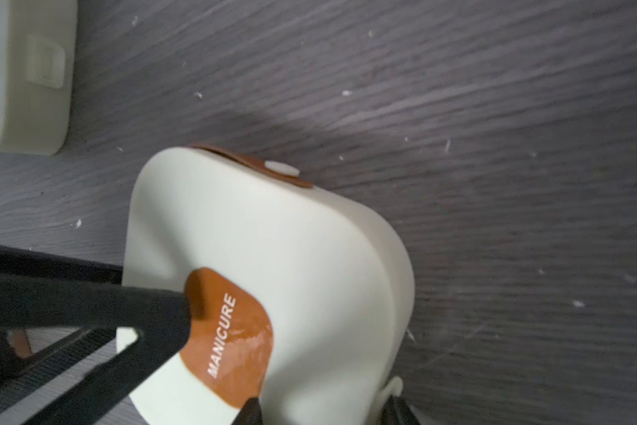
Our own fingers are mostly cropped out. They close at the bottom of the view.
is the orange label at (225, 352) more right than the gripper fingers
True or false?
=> false
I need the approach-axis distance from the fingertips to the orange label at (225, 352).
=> Close to 0.9 cm.
